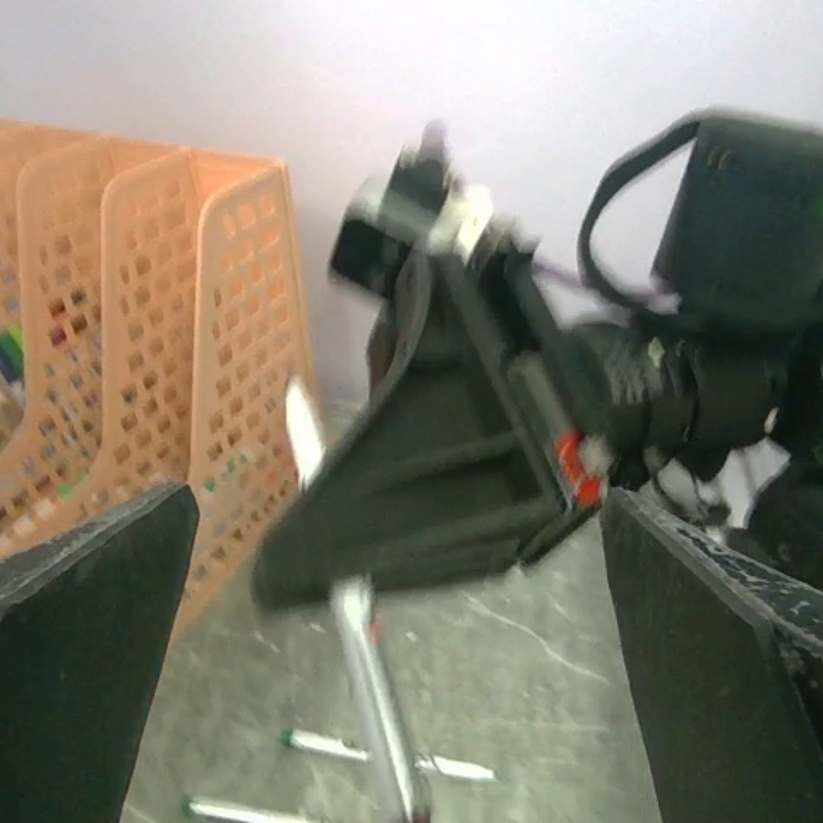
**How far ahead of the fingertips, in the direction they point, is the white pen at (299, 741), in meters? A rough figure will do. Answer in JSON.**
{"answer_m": 0.05}

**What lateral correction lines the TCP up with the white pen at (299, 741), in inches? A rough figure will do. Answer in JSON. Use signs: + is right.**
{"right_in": -3}

